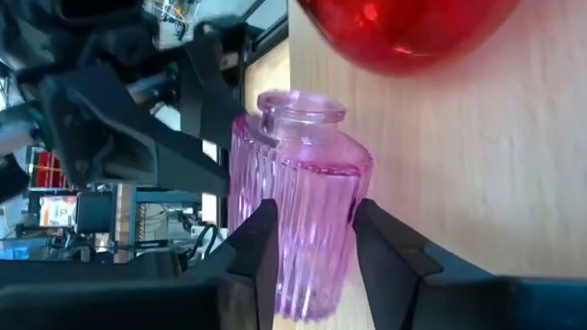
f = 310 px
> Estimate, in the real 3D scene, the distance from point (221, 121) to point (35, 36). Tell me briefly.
The real-world distance between point (221, 121) and point (35, 36) is approximately 0.098 m.
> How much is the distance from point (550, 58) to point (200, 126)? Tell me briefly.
The distance of point (550, 58) from point (200, 126) is about 0.149 m.
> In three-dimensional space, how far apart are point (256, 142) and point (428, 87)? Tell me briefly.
The direct distance between point (256, 142) and point (428, 87) works out to 0.068 m.
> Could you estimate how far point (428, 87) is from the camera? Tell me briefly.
Looking through the camera, point (428, 87) is about 0.116 m away.
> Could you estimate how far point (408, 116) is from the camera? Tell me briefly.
In camera coordinates, point (408, 116) has a depth of 0.123 m.
